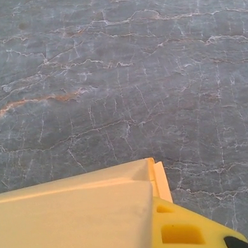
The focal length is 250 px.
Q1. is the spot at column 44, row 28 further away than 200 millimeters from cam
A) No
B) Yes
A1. B

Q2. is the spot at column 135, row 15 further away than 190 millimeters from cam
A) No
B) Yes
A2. B

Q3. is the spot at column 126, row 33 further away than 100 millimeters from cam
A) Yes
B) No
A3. A

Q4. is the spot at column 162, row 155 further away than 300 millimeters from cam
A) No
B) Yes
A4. A

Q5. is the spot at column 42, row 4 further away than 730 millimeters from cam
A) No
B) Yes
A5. A

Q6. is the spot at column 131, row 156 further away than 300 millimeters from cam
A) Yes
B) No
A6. B

